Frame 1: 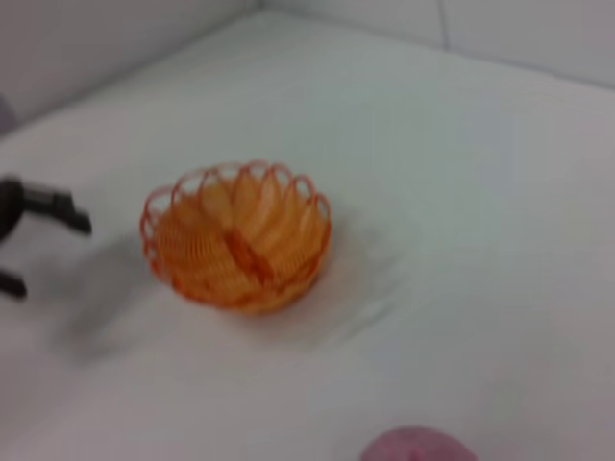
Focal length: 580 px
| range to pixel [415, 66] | 62.4 centimeters |
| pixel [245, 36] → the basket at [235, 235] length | 49.0 centimeters |
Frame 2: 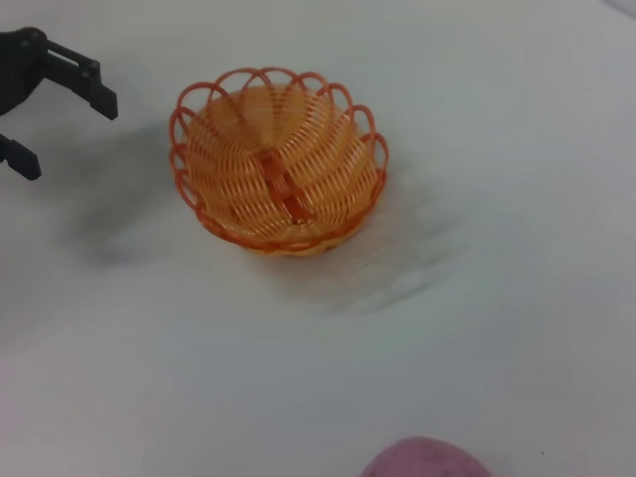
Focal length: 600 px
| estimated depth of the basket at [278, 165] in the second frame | 41.1 centimeters |
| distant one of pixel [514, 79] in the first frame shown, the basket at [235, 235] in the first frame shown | pixel [514, 79] in the first frame shown |
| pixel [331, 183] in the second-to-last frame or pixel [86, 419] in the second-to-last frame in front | pixel [86, 419] in the second-to-last frame |
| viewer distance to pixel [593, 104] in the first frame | 48.3 centimeters |
